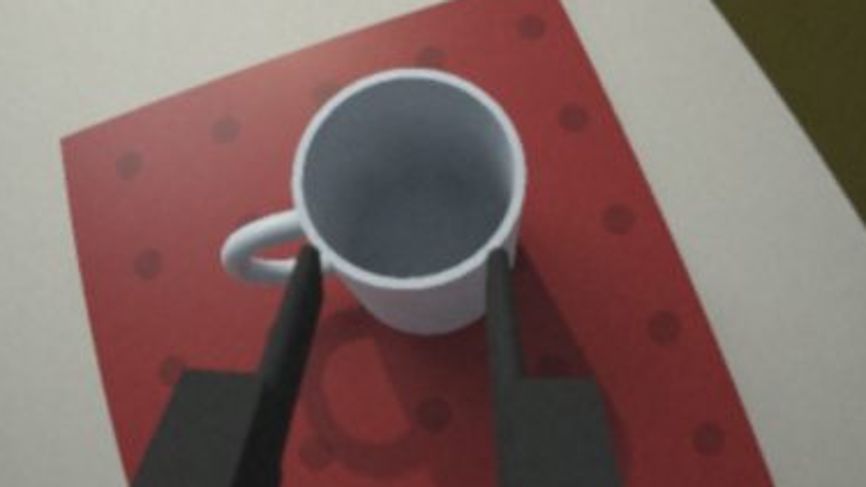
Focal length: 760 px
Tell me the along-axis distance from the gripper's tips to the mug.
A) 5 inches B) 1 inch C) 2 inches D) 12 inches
A
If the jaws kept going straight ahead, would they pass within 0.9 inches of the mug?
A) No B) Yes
A
